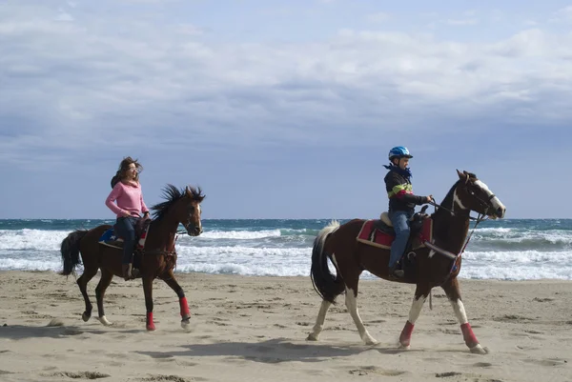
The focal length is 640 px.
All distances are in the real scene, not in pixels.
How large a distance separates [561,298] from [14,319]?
9096mm

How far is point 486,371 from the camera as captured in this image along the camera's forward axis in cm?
579

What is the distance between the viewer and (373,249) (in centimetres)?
709

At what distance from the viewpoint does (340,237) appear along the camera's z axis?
7.34 meters

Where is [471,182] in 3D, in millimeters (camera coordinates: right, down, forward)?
(1903, -88, 6570)

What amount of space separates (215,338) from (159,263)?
117 cm

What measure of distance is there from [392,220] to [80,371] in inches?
137

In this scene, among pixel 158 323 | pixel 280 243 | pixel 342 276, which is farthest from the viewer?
pixel 280 243

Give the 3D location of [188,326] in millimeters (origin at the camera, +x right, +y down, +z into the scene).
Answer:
(-1236, 1712, 8094)

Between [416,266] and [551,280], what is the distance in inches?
375

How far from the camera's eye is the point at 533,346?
703cm

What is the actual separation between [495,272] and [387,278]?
392 inches

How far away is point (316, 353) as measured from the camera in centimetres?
662

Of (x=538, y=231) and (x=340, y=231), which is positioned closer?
(x=340, y=231)

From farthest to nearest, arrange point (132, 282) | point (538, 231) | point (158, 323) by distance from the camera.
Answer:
1. point (538, 231)
2. point (132, 282)
3. point (158, 323)

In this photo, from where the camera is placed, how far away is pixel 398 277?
692 cm

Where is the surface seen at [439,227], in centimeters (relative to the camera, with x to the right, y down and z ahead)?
(162, 38, 677)

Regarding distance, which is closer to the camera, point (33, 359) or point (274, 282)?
point (33, 359)

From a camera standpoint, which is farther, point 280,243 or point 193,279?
point 280,243

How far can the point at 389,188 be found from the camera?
22.7 ft

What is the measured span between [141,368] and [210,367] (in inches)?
24.8

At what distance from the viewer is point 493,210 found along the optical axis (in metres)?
6.39

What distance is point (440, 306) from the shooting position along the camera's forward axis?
10555mm
